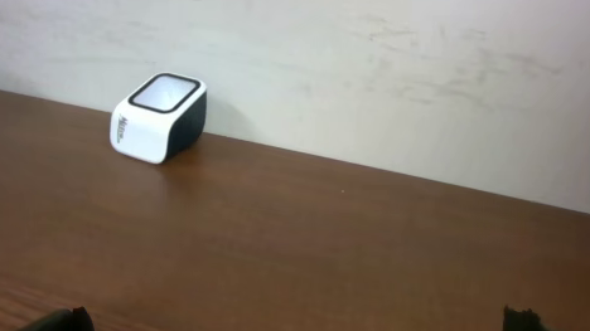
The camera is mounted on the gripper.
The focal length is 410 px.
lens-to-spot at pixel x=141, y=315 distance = 309 millimeters
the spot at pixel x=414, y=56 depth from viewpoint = 562 millimeters
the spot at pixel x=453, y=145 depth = 601 millimeters
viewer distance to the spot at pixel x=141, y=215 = 429 millimeters
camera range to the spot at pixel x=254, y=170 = 564 millimeters
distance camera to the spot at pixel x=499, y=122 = 577 millimeters
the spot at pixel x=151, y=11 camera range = 601 millimeters
